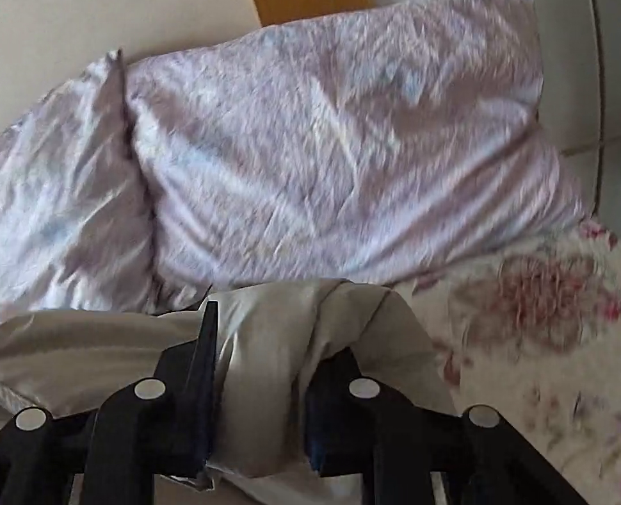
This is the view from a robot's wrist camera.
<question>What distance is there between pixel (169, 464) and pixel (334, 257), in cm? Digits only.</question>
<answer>40.2</answer>
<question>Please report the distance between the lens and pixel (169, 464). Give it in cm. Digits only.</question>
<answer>6.2</answer>
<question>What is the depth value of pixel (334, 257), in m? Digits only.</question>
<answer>0.459</answer>
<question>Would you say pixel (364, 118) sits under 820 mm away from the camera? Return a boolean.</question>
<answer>True</answer>
